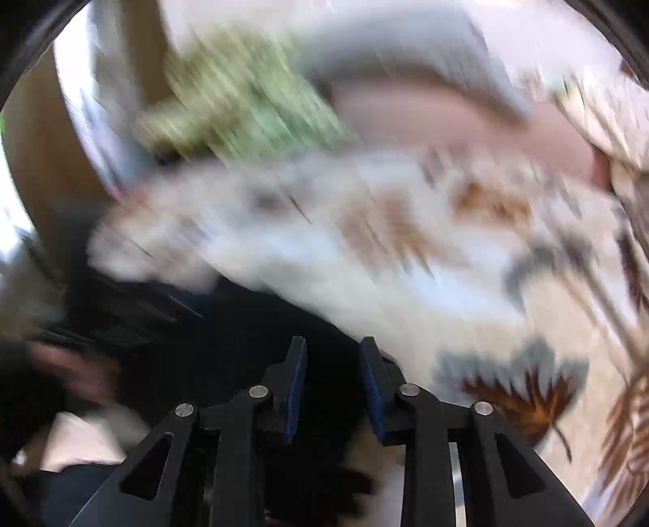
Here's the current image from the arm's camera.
[request] If I drew a straight line from the spot at pixel (483, 235) to the spot at pixel (476, 263), how long would it be in millimeters?
[reply] 52
[request] Check whether the distance from the camera to the spot at pixel (458, 326) is below 300 millimeters.
[reply] Yes.
[request] Find the depth of the spot at pixel (401, 349). [millimeters]
[reply] 181
[request] Give me the direct distance from the spot at pixel (125, 249) to the spot at pixel (401, 349). [millimeters]
[reply] 496
[request] The spot at pixel (125, 249) vs the spot at pixel (483, 235): is the first one farther from the camera?
[reply] Yes.
[request] The spot at pixel (239, 238): how much farther than the spot at pixel (476, 263) in millimeters?
[reply] 85
[request] From the spot at pixel (239, 238), how far is the spot at pixel (330, 446) in millimeters?
[reply] 266
